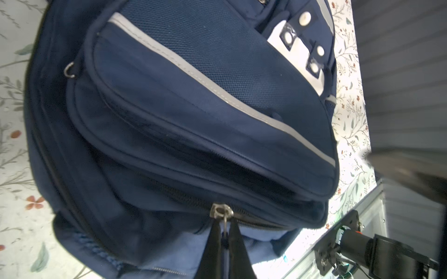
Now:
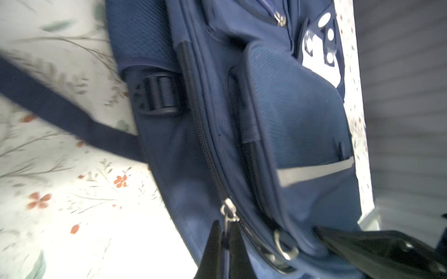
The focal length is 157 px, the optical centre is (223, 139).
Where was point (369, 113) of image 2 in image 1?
[370, 89]
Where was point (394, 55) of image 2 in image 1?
[396, 23]
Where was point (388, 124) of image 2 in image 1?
[390, 99]
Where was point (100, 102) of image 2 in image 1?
hidden
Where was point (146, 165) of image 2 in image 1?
hidden
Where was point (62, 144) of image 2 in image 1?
hidden
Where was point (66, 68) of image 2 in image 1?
hidden
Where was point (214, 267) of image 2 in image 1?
on the gripper
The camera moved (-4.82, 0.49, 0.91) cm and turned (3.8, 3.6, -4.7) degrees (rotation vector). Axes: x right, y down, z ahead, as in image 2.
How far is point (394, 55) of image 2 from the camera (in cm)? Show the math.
Same point in image 1: (396, 23)
Lens distortion: small, but non-square pixels can throw off triangulation
Depth ≈ 49.4 cm
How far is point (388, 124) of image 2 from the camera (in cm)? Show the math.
Same point in image 1: (390, 99)
Lens distortion: small
Corrected for the turn = (390, 99) rotated by (-3.8, -3.6, 4.7) degrees = (371, 124)
Disparity in x = 371 − 388 = -17 px
Pixels from centre = 371 − 223 = 148 px
Depth = (focal length × move right − pixels from centre × move ahead) / disparity = (157 × (-4.82) − 148 × 0.91) / (-17) = (-756.74 − 134.68) / (-17) = -891.42 / (-17) = 52.4 cm
